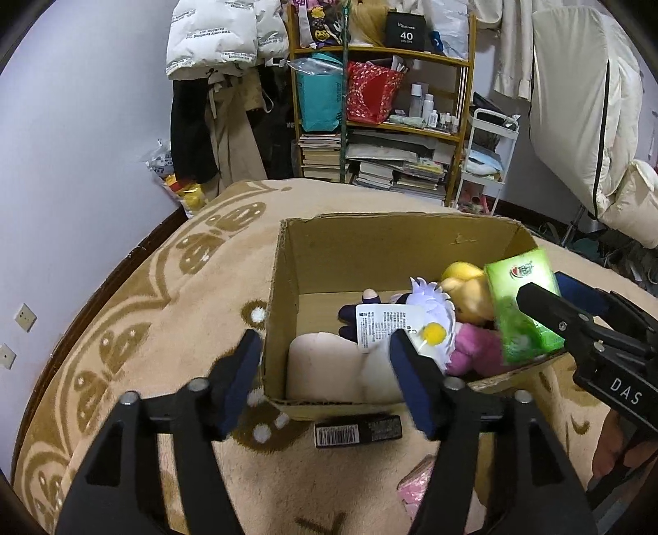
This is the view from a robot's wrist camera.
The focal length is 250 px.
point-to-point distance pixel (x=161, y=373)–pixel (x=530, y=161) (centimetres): 157.0
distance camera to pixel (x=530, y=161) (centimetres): 90.5
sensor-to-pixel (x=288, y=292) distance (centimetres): 21.4
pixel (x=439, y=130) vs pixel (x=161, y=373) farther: pixel (x=439, y=130)
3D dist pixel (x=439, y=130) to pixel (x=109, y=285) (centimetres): 154.0
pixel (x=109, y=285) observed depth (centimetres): 81.4
